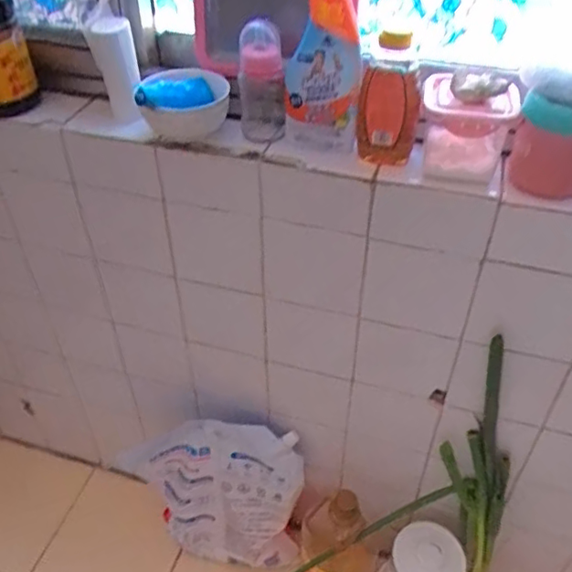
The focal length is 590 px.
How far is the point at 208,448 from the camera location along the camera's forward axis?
1254 mm

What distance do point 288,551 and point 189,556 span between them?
0.804 feet

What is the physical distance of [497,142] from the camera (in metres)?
0.726

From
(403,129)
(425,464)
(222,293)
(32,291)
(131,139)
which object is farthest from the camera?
(32,291)

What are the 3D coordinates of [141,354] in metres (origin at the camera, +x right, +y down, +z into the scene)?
(-0.302, 0.144, 1.220)

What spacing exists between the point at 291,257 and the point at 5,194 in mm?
562

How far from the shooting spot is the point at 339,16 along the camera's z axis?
0.676 meters

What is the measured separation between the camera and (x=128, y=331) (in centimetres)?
117.8

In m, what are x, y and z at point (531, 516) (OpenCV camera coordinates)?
(0.477, 0.448, 1.138)

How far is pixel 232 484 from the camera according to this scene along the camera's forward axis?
1.268 metres

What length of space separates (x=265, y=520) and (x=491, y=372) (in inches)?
25.64

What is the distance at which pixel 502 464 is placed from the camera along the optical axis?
101.5 cm

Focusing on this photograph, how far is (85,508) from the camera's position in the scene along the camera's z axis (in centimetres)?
161.3

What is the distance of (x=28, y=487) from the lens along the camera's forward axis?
5.360 ft

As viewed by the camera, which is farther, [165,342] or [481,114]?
[165,342]

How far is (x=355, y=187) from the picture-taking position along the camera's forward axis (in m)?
0.771

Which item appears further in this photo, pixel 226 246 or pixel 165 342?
pixel 165 342

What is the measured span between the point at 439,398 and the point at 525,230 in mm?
365

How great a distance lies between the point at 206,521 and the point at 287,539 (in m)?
0.191

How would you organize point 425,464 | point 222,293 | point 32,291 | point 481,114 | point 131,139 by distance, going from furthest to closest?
point 32,291 > point 425,464 > point 222,293 > point 131,139 > point 481,114

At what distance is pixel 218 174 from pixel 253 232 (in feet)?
0.337

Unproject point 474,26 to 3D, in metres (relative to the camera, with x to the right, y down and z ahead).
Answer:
(0.244, -0.337, 0.759)

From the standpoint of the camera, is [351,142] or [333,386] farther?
[333,386]
